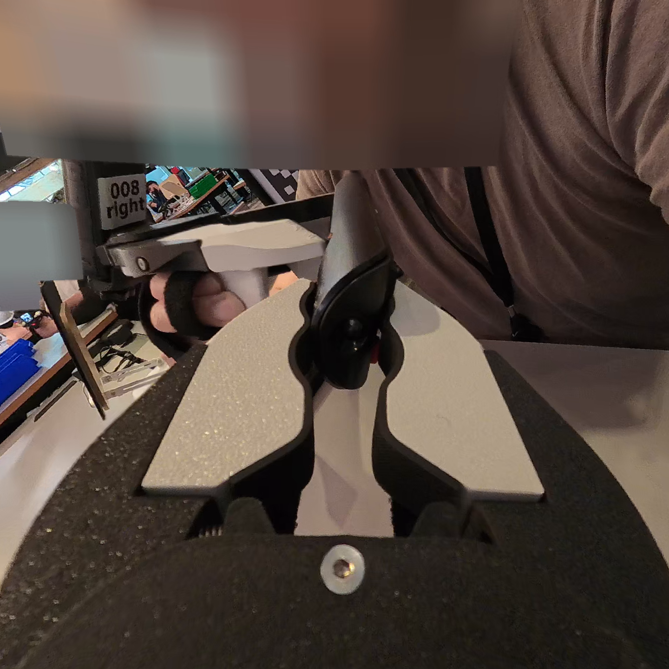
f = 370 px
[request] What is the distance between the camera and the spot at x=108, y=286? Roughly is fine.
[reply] about 10 inches
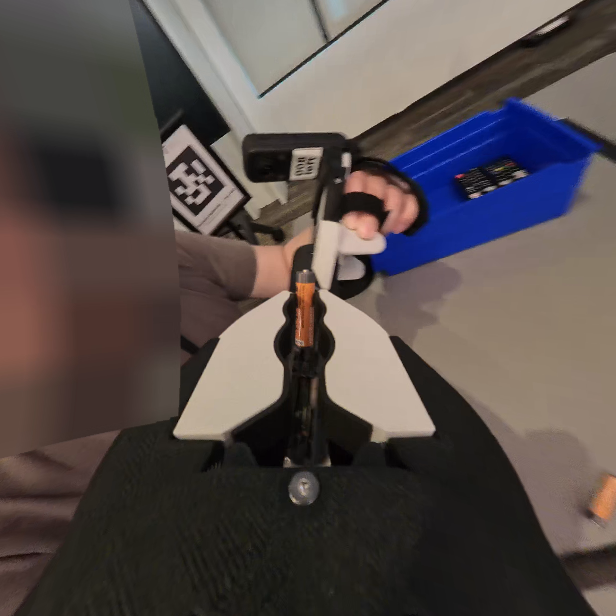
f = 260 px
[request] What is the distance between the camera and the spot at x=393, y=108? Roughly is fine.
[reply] about 94 inches
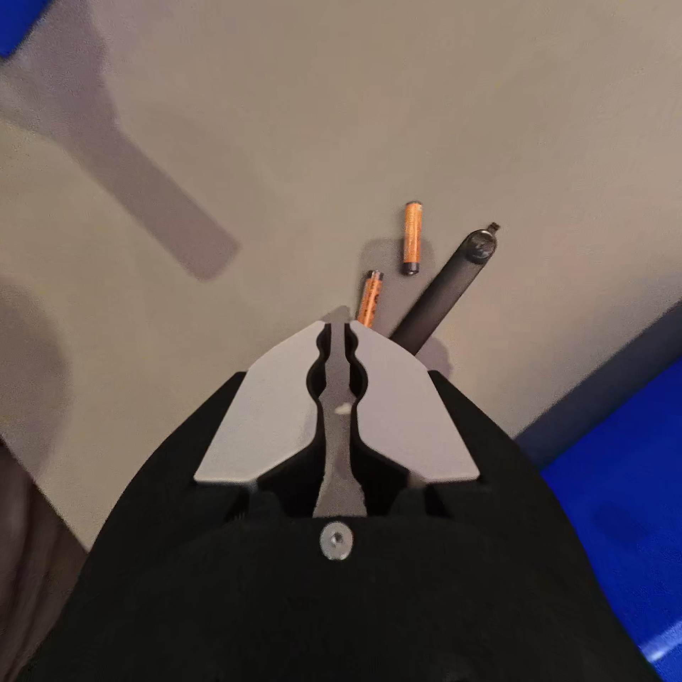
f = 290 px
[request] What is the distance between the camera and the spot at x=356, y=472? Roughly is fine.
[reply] about 3 inches
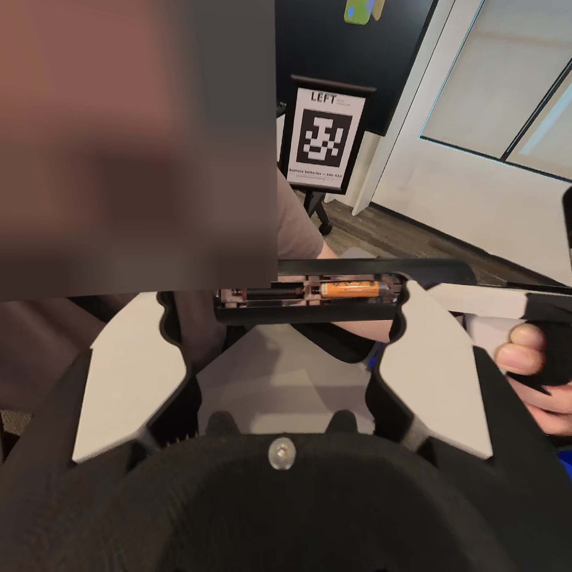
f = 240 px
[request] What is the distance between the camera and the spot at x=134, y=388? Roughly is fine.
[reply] about 3 inches
